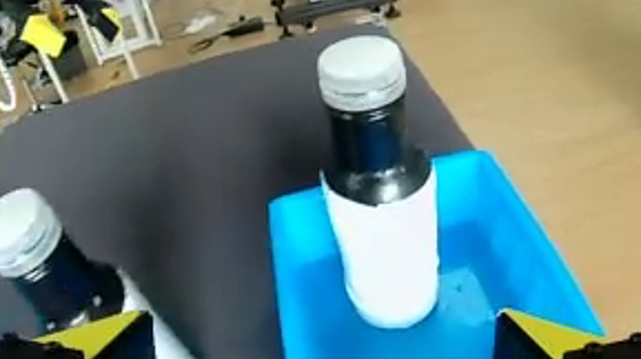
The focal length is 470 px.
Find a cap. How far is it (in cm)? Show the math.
Pixel: (362, 67)
Opposite edges: (318, 74), (404, 74)
Size in the image = 404 - 318 = 86 px
Physical size ~ 4.0 cm
Depth = focal length * physical size / size in the image = 470 * 4.0 / 86 = 21.9 cm
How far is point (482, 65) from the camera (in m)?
2.030
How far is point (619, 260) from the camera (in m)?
1.162
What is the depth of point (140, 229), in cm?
43.8
